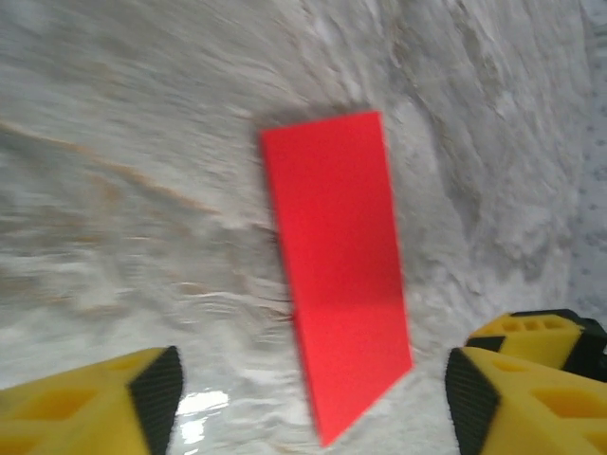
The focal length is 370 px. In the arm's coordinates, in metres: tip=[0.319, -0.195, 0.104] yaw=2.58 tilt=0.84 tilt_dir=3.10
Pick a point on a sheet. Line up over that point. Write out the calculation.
Sheet: pixel (337, 270)
Spot straight below the gripper: (166, 300)
Offset right in the image ≈ 0.100 m
Offset up in the image ≈ 0.002 m
Image right, in the arm's axes = (cos(yaw), sin(yaw)) = (cos(2.58), sin(2.58)) = (-0.846, 0.533)
Image up, in the arm's axes = (-sin(yaw), cos(yaw)) = (-0.533, -0.846)
Move = offset right × image right + offset up × image up = 0.100 × (-0.846, 0.533) + 0.002 × (-0.533, -0.846) = (-0.086, 0.052) m
Goal = tip + move = (0.319, -0.195) + (-0.086, 0.052) = (0.233, -0.143) m
Length of the move = √((-0.086)² + 0.052²) = 0.100 m
Lined up before moving (within 0.02 m)? 0.100 ≥ 0.02, so no
